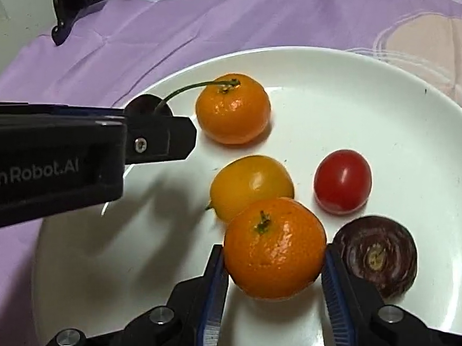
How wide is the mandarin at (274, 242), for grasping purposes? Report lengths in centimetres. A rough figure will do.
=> 4 cm
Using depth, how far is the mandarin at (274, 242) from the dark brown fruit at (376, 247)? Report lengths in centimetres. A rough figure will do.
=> 5 cm
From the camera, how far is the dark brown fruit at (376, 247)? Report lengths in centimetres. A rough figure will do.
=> 13 cm
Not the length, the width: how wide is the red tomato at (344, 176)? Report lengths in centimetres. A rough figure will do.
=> 3 cm
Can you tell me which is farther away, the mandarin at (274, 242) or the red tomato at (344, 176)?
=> the red tomato
